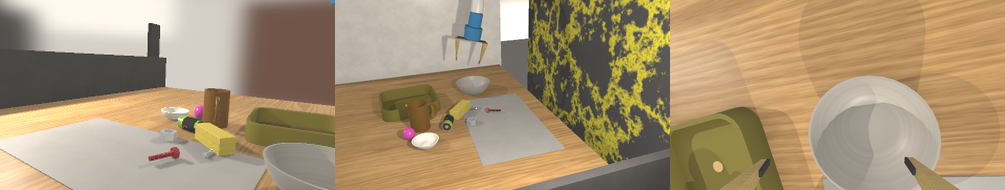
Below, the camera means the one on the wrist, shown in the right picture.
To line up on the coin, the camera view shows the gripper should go down.
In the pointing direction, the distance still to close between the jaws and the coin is 7.1 inches.
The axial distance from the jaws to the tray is 7.2 inches.
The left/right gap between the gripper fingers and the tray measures 8.0 inches left.
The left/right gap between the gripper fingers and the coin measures 8.3 inches left.
